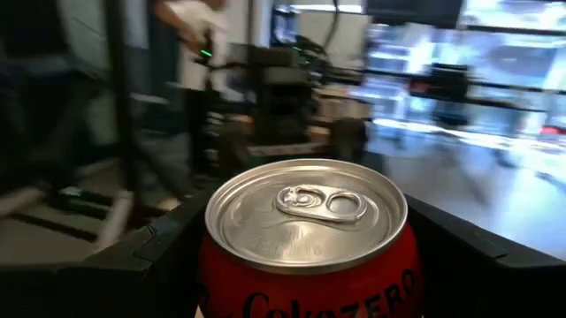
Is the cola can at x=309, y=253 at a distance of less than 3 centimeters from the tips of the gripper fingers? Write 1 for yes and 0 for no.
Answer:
0
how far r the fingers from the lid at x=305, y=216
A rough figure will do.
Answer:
3 centimeters
